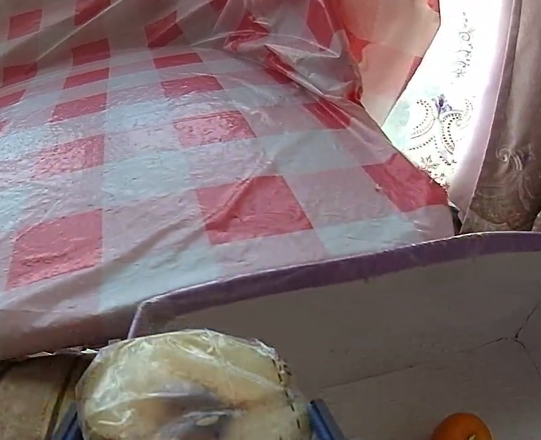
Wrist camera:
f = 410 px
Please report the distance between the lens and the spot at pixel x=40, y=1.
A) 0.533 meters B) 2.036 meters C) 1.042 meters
A)
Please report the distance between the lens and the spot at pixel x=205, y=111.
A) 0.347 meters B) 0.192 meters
A)
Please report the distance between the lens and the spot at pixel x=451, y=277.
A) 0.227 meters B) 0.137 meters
A)
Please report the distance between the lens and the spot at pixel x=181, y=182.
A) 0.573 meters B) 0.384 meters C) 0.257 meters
C)
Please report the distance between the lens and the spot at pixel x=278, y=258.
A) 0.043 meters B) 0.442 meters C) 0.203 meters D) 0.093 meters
C)
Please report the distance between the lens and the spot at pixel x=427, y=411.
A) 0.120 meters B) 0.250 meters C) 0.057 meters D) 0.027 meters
B)
